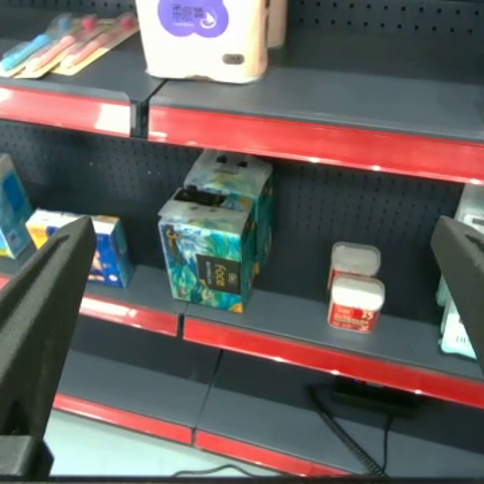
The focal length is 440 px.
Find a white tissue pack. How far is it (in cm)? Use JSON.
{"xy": [202, 34], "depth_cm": 50.7}
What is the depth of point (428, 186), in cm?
77.3
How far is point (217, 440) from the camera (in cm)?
93.7
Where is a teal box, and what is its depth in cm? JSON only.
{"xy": [205, 219], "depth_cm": 66.0}
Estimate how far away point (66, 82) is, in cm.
54.6
